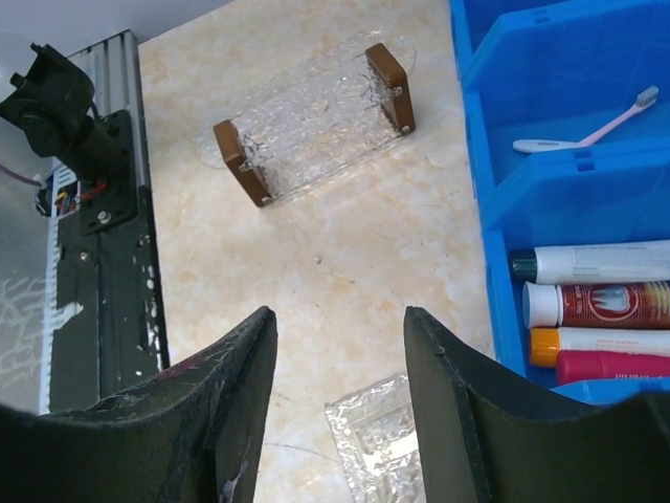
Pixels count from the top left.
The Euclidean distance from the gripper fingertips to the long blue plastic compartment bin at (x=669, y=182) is 264 mm.
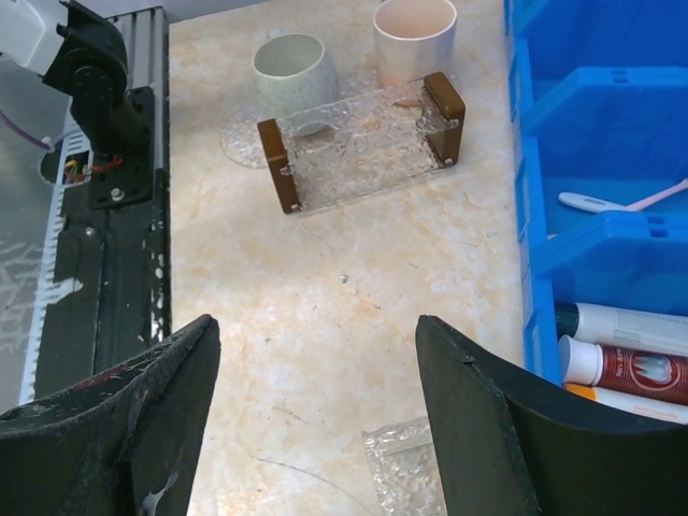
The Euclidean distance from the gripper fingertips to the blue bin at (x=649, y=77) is 378 mm.
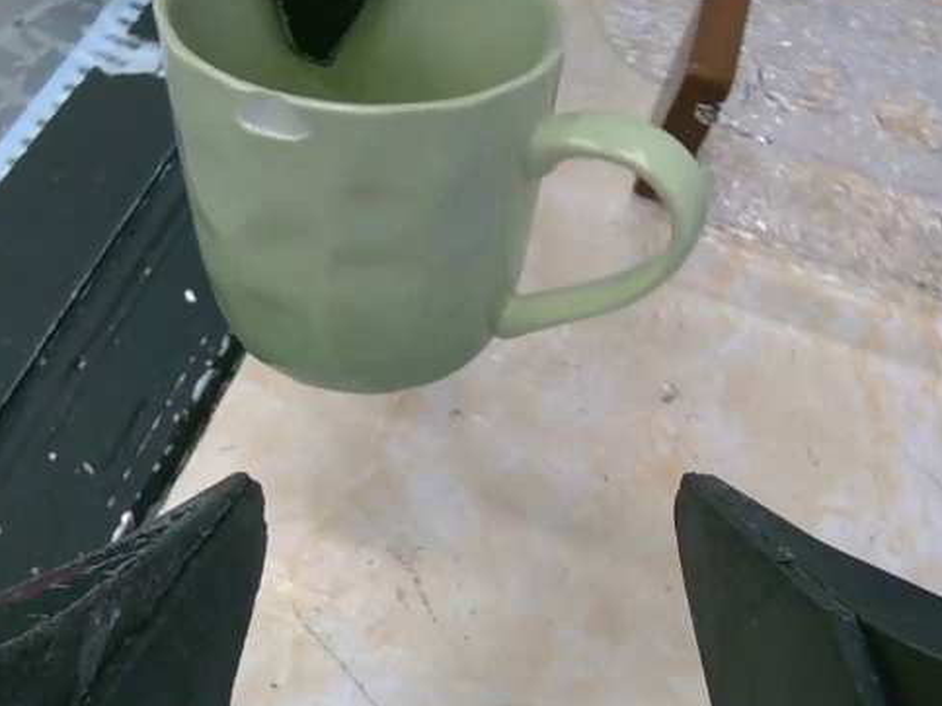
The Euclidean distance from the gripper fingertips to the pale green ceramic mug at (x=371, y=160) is 68 mm.
